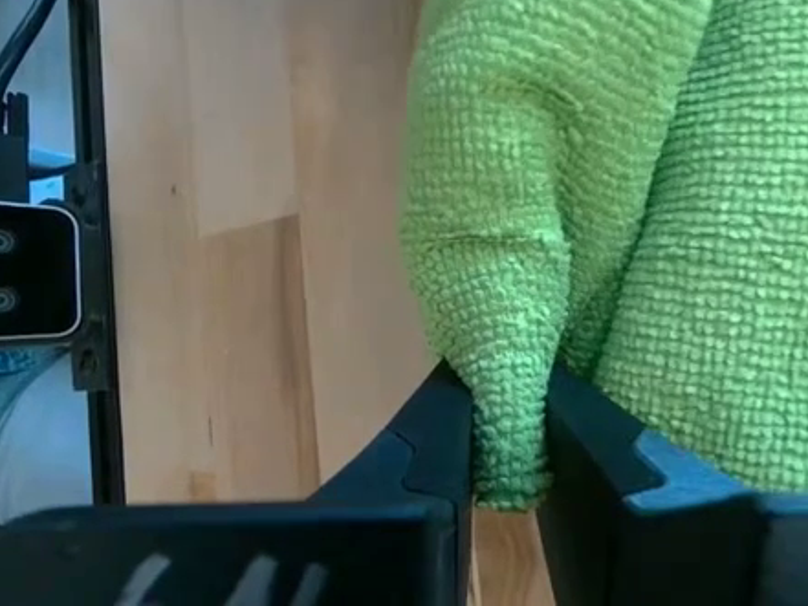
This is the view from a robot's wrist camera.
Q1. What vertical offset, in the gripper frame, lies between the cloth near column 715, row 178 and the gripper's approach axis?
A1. up by 37 mm

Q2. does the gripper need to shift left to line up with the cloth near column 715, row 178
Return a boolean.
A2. false

